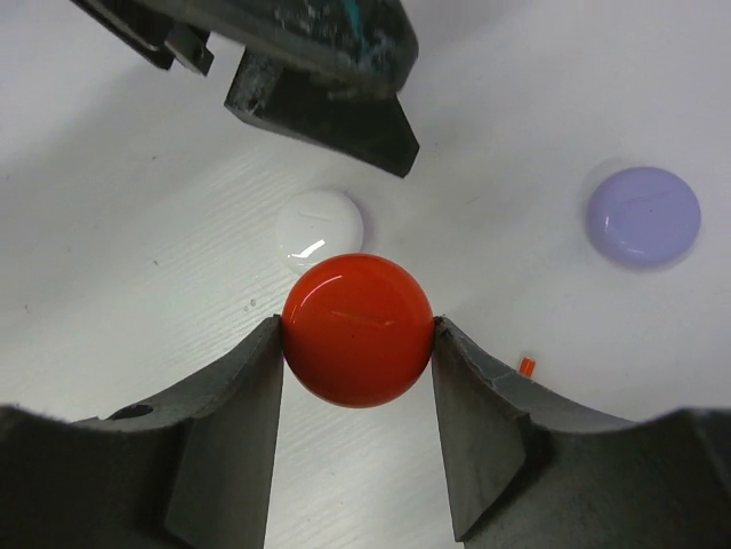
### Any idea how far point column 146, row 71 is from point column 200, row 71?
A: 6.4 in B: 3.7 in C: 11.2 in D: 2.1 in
A

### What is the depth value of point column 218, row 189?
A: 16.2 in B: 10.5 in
B

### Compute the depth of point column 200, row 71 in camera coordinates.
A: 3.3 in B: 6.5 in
B

